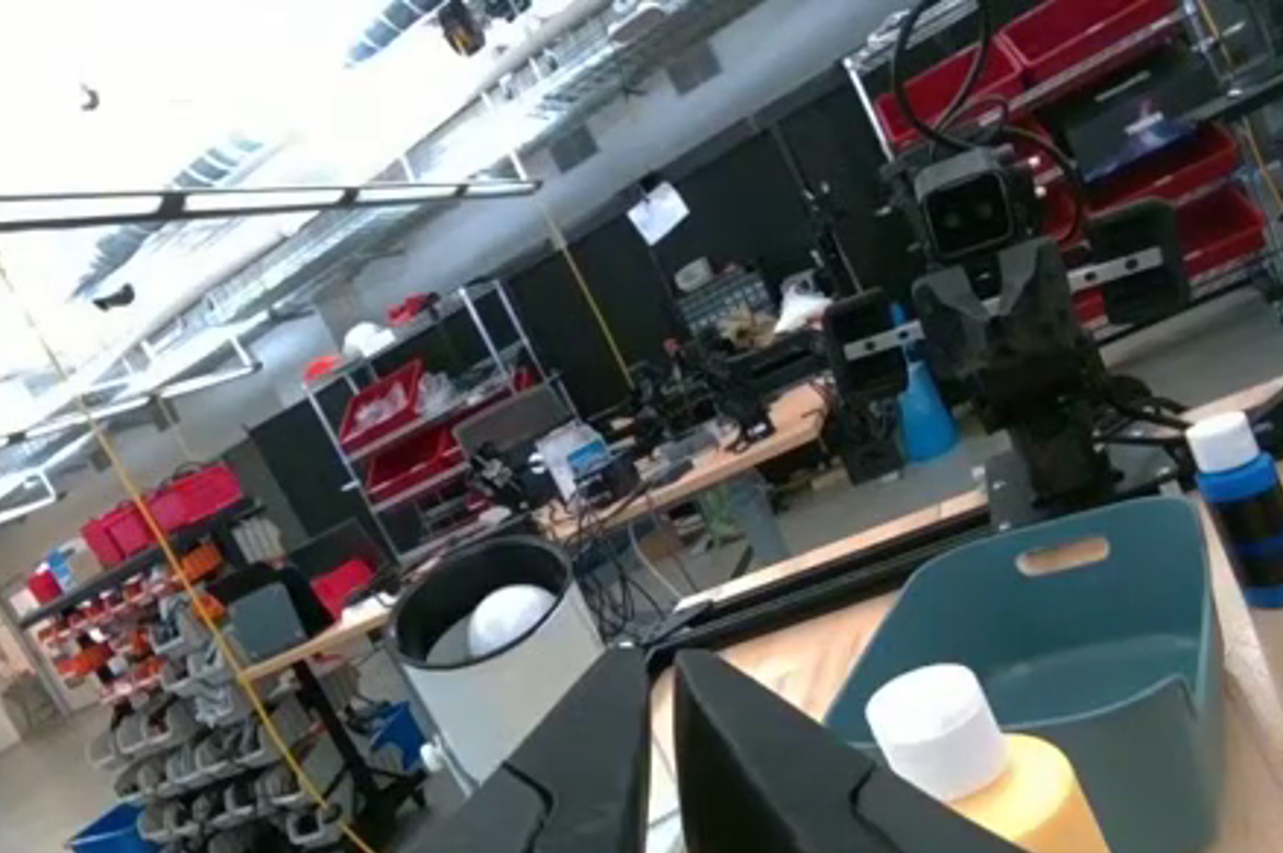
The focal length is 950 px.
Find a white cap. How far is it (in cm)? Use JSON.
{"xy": [939, 740], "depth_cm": 21.6}
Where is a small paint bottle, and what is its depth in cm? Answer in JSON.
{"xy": [1240, 480], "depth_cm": 46.8}
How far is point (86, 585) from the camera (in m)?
3.085
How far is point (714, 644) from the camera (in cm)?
83.1
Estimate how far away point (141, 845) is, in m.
3.421
